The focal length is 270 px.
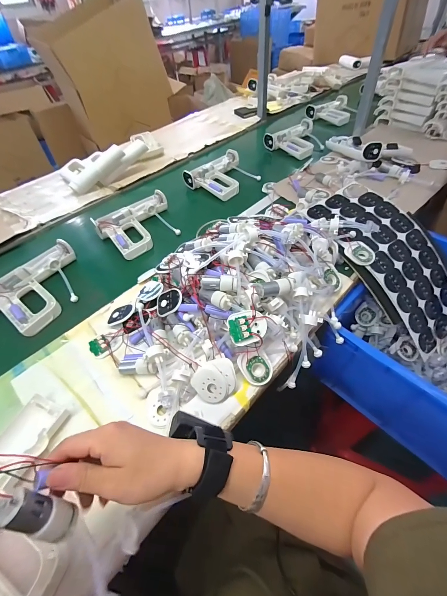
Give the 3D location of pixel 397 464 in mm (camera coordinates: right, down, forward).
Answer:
(520, 499, 820)

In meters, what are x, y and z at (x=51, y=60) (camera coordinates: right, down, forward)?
(-0.958, -1.322, 1.526)

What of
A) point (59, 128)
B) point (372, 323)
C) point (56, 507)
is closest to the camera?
point (56, 507)

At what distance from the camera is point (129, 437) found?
22.8 cm

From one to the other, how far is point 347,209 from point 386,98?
695 mm

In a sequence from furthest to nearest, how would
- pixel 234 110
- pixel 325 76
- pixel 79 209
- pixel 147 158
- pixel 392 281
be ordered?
pixel 325 76, pixel 234 110, pixel 147 158, pixel 79 209, pixel 392 281

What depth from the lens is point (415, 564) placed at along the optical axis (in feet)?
0.560

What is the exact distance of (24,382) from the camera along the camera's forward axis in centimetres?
46.3

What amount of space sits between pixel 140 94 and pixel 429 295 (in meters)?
2.060

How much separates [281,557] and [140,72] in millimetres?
2313

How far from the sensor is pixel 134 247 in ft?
2.226

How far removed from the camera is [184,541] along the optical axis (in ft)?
1.444

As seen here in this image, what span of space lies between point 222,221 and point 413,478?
35.45 inches

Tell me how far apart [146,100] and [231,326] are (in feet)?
6.748

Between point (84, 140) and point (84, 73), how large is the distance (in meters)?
0.539

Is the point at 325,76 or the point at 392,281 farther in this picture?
the point at 325,76

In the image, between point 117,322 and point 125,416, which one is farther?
point 117,322

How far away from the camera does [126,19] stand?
1541 mm

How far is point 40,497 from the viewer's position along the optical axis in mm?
203

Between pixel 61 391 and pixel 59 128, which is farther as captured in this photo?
pixel 59 128

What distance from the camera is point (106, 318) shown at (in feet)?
1.782

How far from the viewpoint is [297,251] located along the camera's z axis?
570 mm

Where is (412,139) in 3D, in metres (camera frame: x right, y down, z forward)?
(0.686, -0.577, 0.993)
